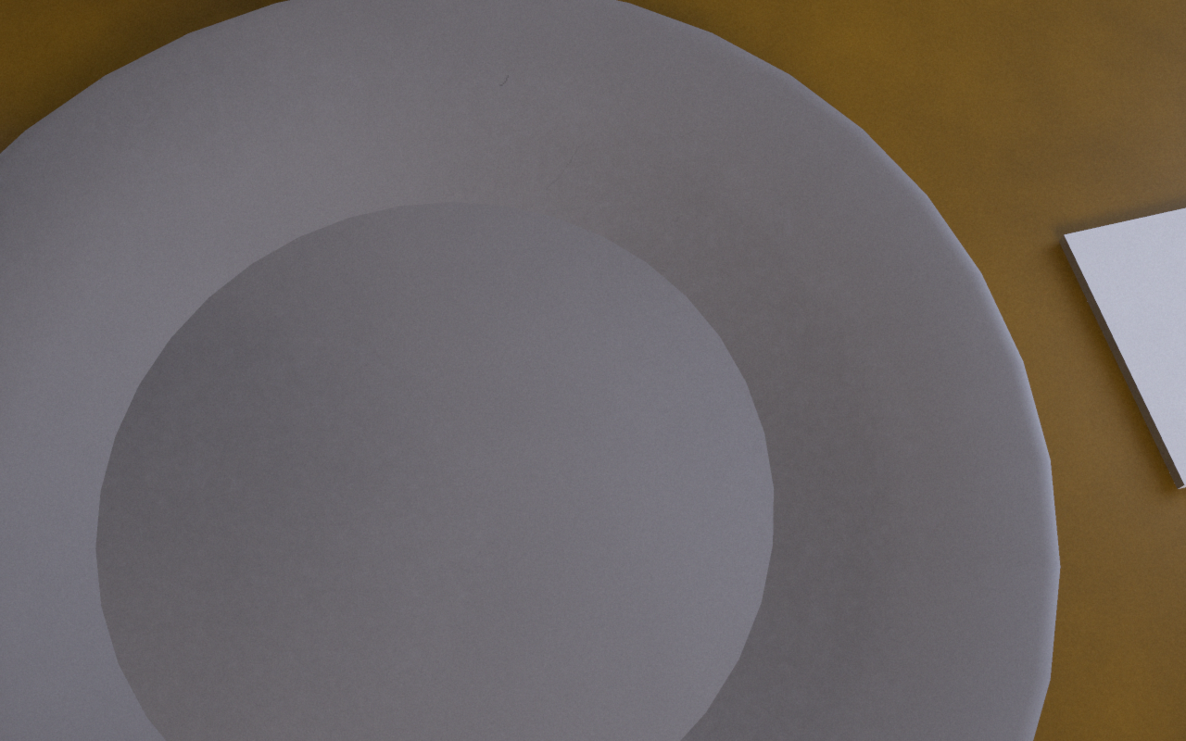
The surface at [554, 62] is at a depth of 268 millimetres.
Seen from the camera, the surface at [322, 149] lies at a depth of 266 millimetres.
In this image, the depth of the surface at [826, 598] is roughly 225 millimetres.
From the surface at [188, 120] to the surface at [554, 62] it is 89 millimetres.
The distance separating the surface at [648, 138] and the surface at [826, 598] is roughly 116 millimetres.
Seen from the camera, the surface at [188, 120] lies at a depth of 261 millimetres.
The distance from the camera to the surface at [624, 67] comes out to 267 millimetres.
The vector from the surface at [624, 67] to the surface at [585, 209] has a length of 37 millimetres.
